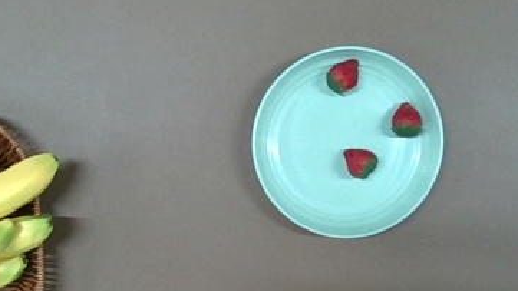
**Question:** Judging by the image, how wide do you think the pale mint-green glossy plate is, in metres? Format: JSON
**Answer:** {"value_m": 0.197}

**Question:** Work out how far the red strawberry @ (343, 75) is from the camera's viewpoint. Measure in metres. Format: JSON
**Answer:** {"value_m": 0.566}

